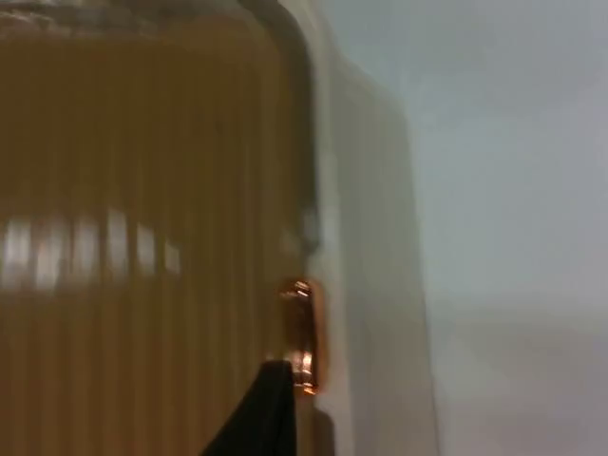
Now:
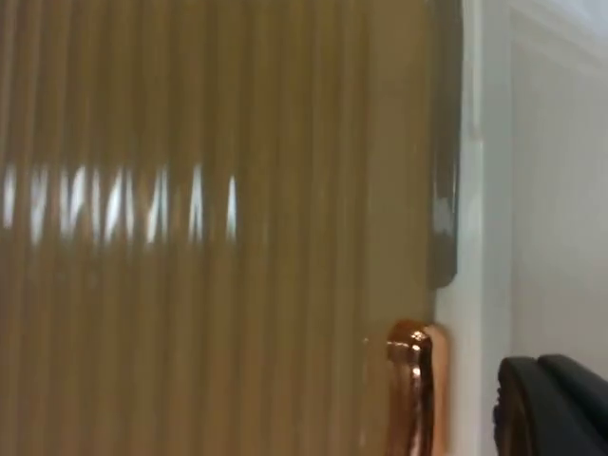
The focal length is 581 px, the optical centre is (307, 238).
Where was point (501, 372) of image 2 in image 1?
on the gripper
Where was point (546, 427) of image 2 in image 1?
on the gripper
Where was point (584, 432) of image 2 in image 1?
on the gripper
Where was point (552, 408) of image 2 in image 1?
on the gripper
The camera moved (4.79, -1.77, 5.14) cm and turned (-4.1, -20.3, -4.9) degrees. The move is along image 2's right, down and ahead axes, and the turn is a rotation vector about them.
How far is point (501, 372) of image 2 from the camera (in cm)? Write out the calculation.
Same point in image 1: it moves with the camera, so can't triangulate
Depth by eye ~ 11.7 cm
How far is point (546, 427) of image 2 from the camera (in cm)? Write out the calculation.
Same point in image 1: it moves with the camera, so can't triangulate
Depth by eye ~ 8.9 cm
